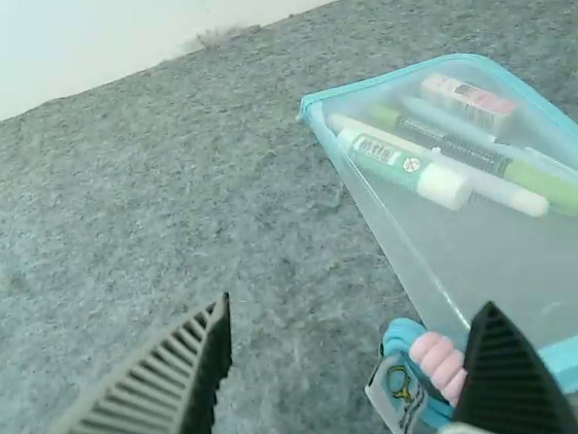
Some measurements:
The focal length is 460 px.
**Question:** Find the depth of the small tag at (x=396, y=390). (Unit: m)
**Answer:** 0.176 m.

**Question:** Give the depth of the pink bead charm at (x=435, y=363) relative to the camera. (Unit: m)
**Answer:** Roughly 0.163 m from the viewpoint.

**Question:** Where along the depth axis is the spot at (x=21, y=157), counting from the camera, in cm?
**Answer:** That's 35.8 cm.

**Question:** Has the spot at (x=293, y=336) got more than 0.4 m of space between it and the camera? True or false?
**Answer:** false

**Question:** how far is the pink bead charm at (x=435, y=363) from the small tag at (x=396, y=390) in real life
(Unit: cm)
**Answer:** It comes to 2.2 cm.

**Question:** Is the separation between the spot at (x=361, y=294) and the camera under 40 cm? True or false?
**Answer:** true

